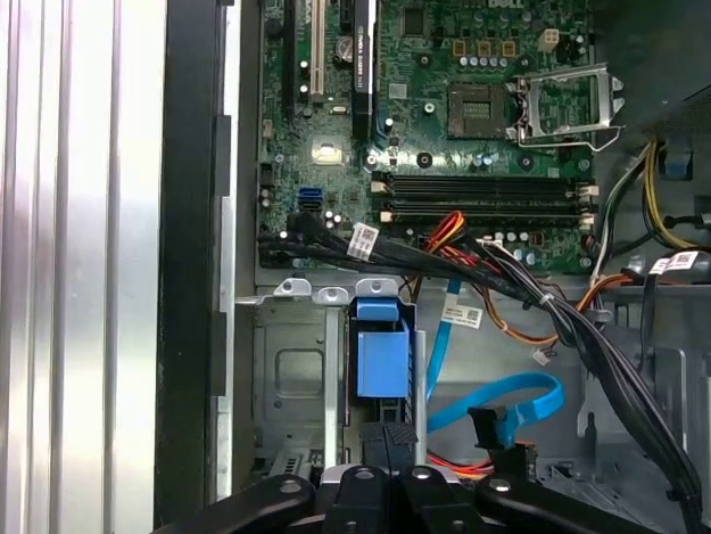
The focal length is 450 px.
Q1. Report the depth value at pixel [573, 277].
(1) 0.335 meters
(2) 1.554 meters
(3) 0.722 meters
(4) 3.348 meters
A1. (1)

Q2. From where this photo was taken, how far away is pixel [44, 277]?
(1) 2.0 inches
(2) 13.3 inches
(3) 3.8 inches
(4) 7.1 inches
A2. (2)

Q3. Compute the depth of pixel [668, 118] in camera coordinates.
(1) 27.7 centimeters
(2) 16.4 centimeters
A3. (1)

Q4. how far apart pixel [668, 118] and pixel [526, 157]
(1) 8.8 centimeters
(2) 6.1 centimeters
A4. (1)

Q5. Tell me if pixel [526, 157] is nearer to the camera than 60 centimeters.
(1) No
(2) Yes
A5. (2)

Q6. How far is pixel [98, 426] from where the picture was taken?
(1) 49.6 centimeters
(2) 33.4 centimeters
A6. (2)

